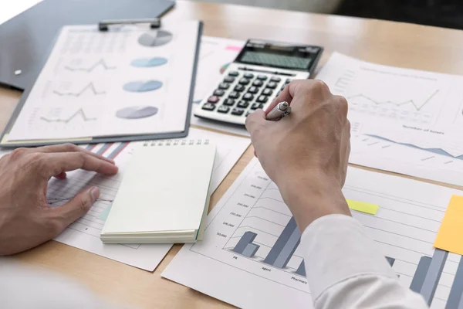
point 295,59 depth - 974 millimetres
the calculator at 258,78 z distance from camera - 941 millimetres
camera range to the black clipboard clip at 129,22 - 1115 millimetres
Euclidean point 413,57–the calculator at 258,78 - 204 millimetres
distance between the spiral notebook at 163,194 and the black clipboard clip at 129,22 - 405 millimetres
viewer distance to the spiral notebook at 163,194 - 791 millimetres
